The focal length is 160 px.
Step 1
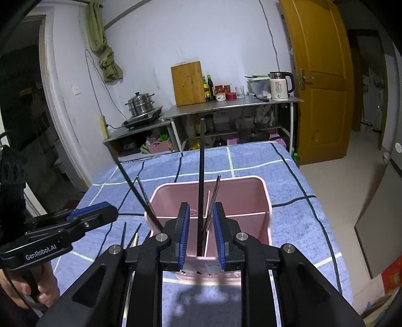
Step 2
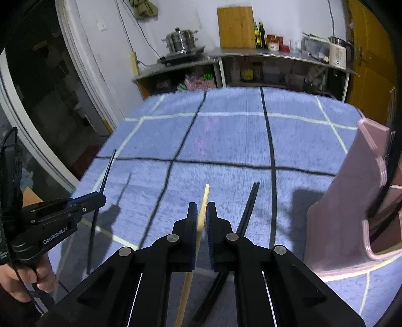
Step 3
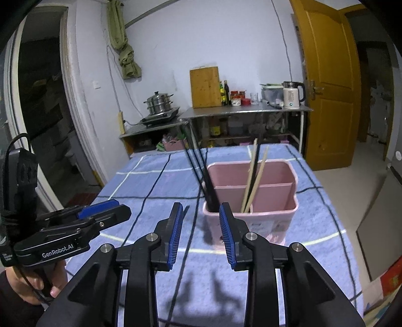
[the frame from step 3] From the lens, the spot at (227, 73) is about 138.2 centimetres away.
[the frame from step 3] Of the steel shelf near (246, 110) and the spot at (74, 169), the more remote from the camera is the spot at (74, 169).
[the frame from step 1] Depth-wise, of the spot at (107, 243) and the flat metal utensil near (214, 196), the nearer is the flat metal utensil near (214, 196).
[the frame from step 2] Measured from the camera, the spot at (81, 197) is 15.7 centimetres away.
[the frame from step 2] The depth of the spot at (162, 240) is 7.5 centimetres.
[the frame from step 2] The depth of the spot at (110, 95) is 94.5 centimetres.
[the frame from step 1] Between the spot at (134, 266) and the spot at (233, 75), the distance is 164.3 centimetres.
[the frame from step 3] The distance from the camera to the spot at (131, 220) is 37.7 centimetres.
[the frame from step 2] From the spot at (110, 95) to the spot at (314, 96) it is 124.6 centimetres.
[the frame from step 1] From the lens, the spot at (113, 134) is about 134.2 centimetres away.
